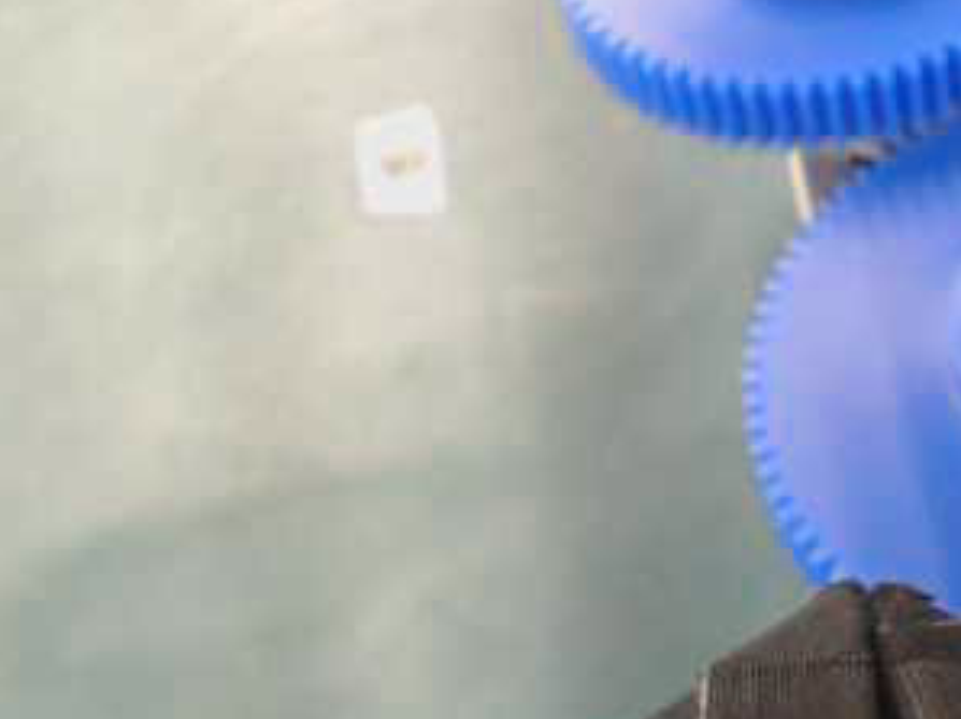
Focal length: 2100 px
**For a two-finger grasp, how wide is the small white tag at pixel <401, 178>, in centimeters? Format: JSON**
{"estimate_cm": 1.7}

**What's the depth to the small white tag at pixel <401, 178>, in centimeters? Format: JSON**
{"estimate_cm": 43.5}

